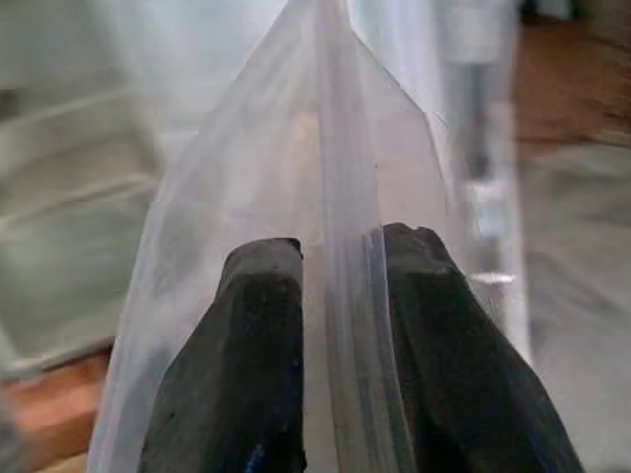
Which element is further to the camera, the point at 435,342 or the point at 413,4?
the point at 413,4

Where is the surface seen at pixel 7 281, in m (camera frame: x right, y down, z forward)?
(-0.550, 0.081, 0.984)

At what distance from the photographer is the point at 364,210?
90 mm

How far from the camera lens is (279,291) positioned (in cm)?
7.3

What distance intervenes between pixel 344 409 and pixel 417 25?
0.548m

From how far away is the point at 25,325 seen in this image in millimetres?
1011

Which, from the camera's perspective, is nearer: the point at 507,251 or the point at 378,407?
the point at 378,407

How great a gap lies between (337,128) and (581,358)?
1.058 metres

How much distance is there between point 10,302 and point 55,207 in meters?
0.211

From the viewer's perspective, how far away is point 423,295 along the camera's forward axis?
0.073 m

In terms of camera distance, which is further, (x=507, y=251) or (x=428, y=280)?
(x=507, y=251)

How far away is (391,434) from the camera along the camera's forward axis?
68 mm

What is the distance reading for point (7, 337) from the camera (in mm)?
957

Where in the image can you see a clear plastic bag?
(302, 142)

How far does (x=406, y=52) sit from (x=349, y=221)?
20.66 inches

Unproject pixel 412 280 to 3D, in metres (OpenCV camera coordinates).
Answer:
(0.013, 0.006, 0.076)

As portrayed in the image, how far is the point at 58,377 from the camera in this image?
1019 millimetres

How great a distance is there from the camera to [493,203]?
0.917m
